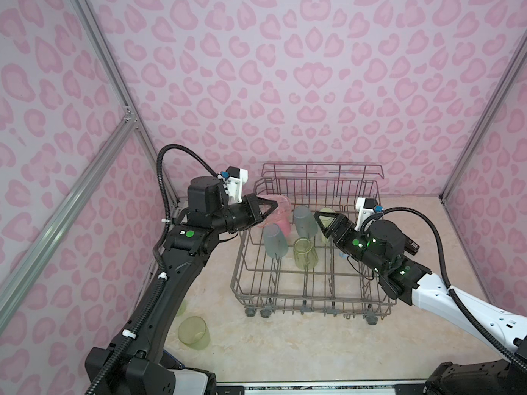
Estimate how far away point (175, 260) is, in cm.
49.4
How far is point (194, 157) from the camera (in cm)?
64.7
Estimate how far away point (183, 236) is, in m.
0.52
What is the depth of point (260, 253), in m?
1.02
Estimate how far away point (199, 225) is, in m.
0.57
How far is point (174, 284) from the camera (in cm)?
47.0
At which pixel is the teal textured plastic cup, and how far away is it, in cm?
(306, 225), 101.1 cm
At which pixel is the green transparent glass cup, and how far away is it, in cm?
(306, 258), 99.5 cm
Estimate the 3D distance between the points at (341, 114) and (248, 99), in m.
0.32
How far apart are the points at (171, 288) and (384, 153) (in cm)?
91.9
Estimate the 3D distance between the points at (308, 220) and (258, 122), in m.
0.39
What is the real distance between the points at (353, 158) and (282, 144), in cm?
28.5
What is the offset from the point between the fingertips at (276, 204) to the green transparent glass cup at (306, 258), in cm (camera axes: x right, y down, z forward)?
8.6, 17.3, 27.6
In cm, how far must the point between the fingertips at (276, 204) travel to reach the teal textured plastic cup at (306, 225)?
31.1
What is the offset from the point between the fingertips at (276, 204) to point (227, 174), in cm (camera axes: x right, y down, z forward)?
-10.9, -6.6, -5.9
